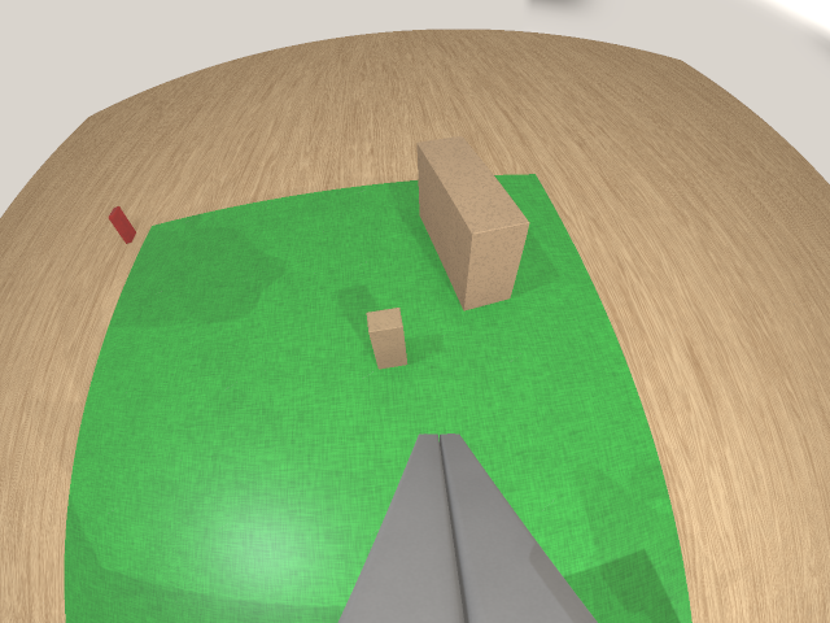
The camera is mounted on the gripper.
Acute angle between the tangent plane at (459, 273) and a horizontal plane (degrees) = 90
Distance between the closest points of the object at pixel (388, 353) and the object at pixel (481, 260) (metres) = 0.090
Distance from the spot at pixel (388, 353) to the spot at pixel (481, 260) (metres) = 0.144
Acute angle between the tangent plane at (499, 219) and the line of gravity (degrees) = 89
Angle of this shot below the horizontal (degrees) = 55
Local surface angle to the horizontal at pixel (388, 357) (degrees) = 90
